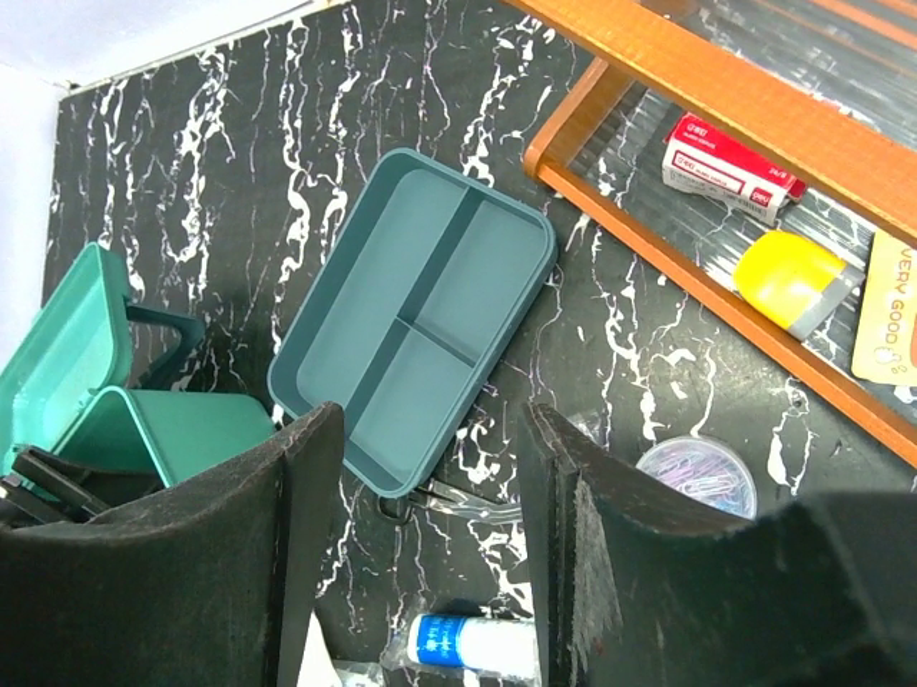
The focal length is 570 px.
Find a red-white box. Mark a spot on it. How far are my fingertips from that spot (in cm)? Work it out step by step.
Where the fingertips would meet: at (428, 412), depth ≈ 14.9 cm
Red-white box: at (708, 163), depth ≈ 30.2 cm
Forward = object depth − fingertip depth = 30.2 − 14.9 = 15.3 cm
Right of the fingertips ≈ 14.2 cm
Down from the fingertips ≈ -11.7 cm
Total distance = √(forward² + right² + down²) = √(15.3² + 14.2² + (-11.7)²) = 23.9 cm
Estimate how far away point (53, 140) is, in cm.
67.8
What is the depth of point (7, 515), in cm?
34.0
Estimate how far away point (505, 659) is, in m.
0.342
